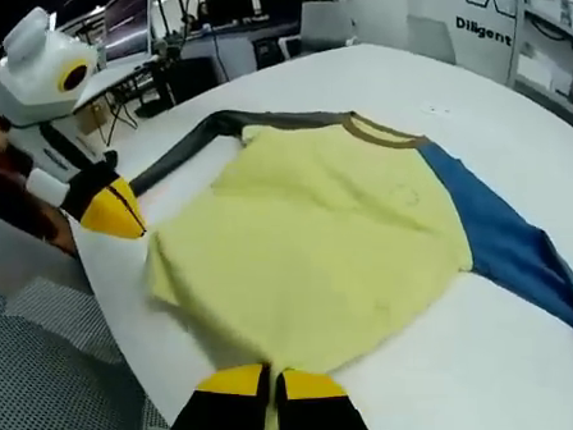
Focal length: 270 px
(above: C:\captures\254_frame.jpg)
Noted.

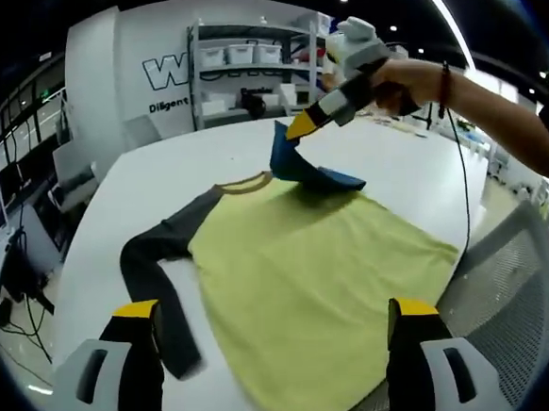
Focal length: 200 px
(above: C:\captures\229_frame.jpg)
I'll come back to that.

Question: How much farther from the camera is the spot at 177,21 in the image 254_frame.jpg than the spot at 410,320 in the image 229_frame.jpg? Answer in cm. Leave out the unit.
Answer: 407.5

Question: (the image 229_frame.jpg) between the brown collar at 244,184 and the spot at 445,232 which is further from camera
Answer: brown collar at 244,184

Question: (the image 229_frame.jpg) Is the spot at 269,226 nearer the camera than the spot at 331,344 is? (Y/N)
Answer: N.

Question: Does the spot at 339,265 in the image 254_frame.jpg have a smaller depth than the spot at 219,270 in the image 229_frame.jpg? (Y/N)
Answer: Y.

